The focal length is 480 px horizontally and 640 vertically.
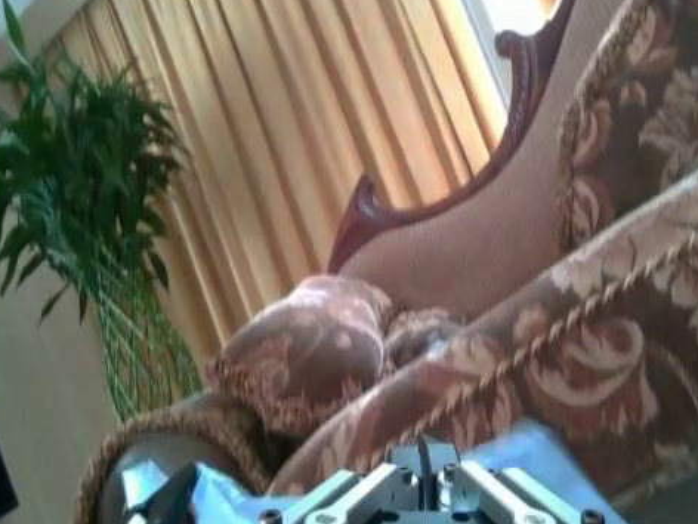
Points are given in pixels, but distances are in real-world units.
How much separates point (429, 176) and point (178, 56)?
4.599 ft

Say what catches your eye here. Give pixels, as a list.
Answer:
- bag (550,455)

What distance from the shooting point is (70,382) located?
2.384 meters

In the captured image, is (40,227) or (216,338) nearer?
(40,227)

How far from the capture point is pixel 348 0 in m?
2.232

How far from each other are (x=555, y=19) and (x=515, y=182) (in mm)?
411

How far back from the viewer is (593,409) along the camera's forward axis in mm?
529

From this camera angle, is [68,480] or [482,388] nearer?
[482,388]

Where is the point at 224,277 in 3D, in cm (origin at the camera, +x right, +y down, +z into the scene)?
(-63.0, 6.3, 251.1)

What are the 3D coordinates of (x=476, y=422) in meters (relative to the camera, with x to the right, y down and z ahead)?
(0.162, 0.152, 0.587)

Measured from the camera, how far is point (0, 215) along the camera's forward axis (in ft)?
6.081

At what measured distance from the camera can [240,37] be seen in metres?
2.444

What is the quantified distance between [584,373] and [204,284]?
2254mm

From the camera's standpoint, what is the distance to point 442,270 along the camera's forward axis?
145.3 cm

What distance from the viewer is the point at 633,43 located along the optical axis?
1.108 meters

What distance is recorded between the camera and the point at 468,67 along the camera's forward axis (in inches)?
79.52

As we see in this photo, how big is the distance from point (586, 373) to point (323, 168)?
1861mm
